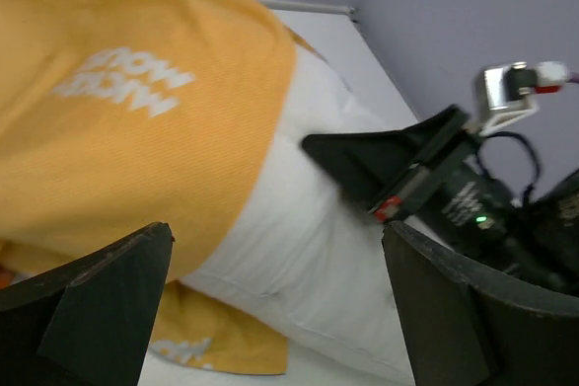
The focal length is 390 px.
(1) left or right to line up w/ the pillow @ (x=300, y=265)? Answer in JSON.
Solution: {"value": "right"}
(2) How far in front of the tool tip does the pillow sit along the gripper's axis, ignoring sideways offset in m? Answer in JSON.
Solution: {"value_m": 0.056}
